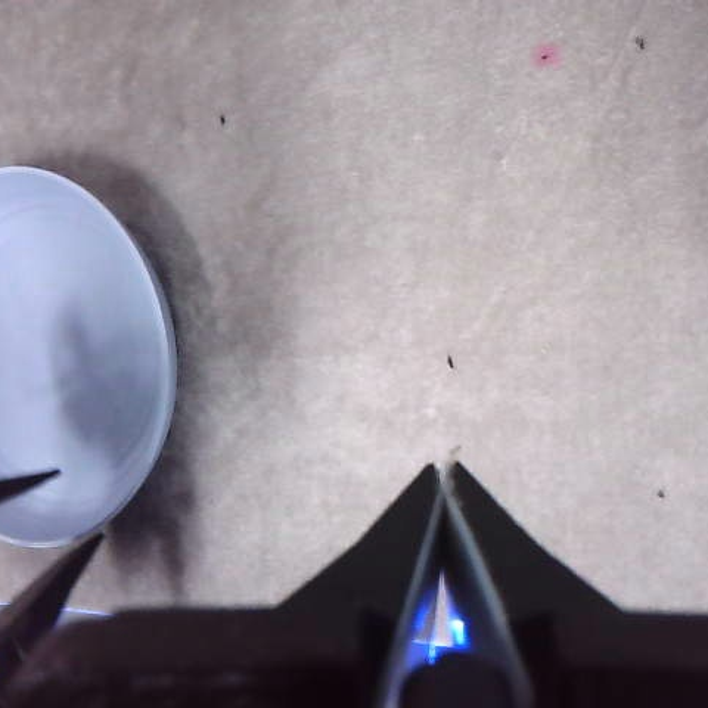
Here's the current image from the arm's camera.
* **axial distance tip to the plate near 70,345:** 24 cm
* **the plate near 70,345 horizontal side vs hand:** left
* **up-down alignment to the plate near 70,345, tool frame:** down by 6 cm
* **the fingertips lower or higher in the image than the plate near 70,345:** lower
